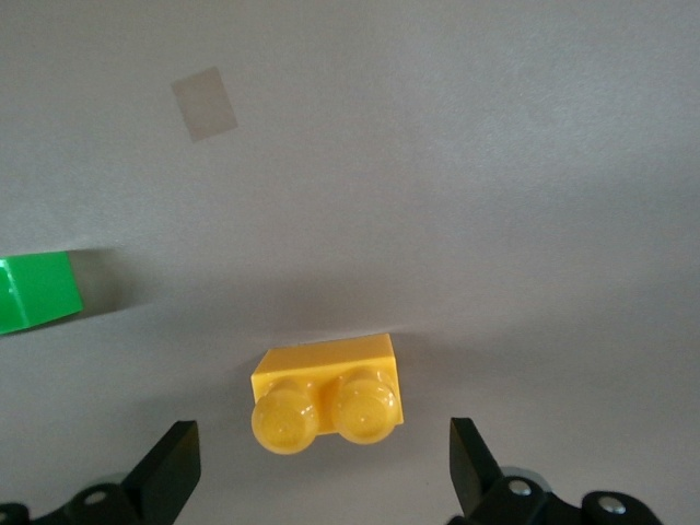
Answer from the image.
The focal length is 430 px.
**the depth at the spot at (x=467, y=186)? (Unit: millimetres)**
206

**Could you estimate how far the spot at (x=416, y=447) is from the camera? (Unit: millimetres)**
222

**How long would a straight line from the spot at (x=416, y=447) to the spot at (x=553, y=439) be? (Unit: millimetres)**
73

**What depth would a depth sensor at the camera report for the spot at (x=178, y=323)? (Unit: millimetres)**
214

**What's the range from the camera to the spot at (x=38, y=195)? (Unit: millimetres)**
204

